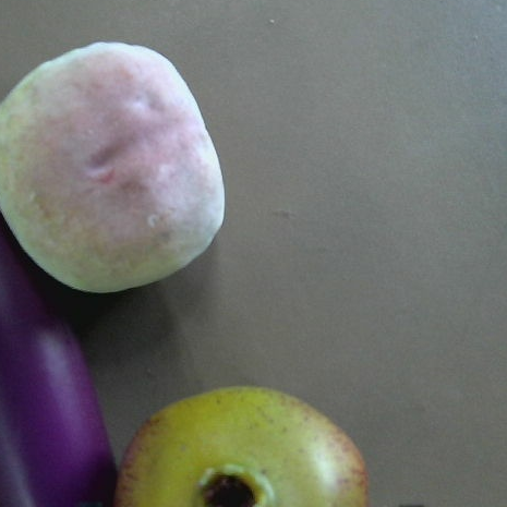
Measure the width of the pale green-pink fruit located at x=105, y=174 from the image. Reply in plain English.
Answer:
Probably around 2.6 in.
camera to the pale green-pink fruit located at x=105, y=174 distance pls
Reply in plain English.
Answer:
Approximately 5.4 in.
